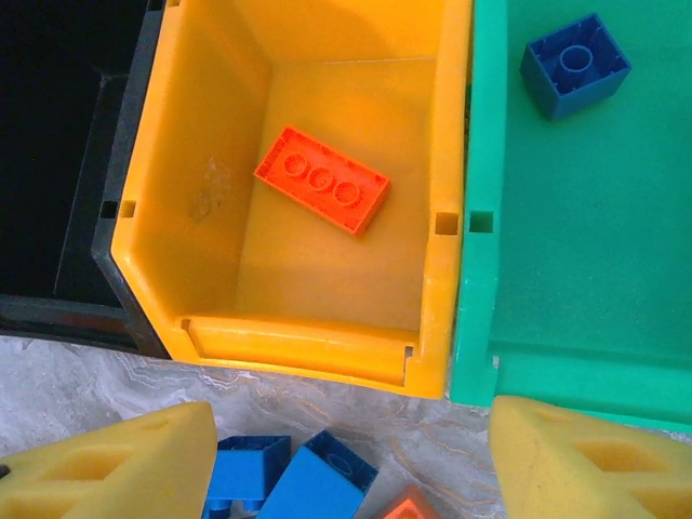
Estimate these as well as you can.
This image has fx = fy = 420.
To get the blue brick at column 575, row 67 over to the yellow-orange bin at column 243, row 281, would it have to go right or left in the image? left
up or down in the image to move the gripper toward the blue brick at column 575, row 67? up
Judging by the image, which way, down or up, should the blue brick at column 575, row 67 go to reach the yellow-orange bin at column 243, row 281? down
